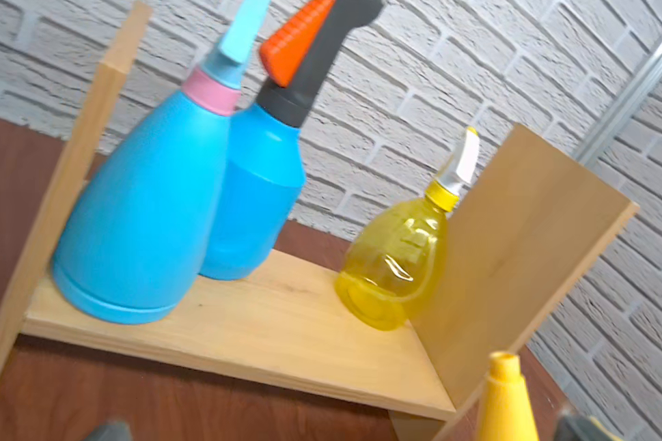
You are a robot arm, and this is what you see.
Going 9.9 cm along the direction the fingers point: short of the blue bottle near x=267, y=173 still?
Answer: yes
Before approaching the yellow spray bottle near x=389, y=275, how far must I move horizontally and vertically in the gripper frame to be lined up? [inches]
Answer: right: 1.6 in, down: 7.2 in
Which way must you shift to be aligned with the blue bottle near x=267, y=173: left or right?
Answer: left
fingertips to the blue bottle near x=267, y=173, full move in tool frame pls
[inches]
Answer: left: 2.2 in, down: 2.4 in, forward: 9.3 in
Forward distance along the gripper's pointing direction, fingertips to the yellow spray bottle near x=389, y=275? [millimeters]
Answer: 281 mm
